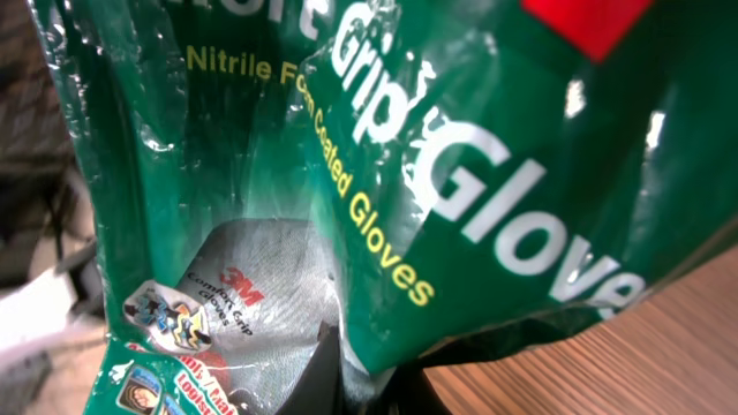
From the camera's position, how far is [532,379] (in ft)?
1.072

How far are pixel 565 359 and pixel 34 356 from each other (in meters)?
0.501

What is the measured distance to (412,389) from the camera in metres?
0.063

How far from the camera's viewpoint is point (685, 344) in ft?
0.901

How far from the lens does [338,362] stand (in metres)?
0.072

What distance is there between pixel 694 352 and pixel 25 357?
0.568m

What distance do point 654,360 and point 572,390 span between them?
0.066 m

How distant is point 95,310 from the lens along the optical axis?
1.146ft

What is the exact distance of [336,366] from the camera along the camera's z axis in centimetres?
7.1

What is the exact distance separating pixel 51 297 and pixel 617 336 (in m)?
0.502

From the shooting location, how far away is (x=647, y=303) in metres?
0.284

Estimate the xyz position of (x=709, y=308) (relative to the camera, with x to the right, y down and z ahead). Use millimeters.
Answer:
(248, 74, 267)

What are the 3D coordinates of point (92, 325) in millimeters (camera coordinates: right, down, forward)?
(-262, 115, 356)

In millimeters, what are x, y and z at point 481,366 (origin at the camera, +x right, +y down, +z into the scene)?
(108, 149, 348)

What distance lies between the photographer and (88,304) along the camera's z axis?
0.350m

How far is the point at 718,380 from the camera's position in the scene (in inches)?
10.50
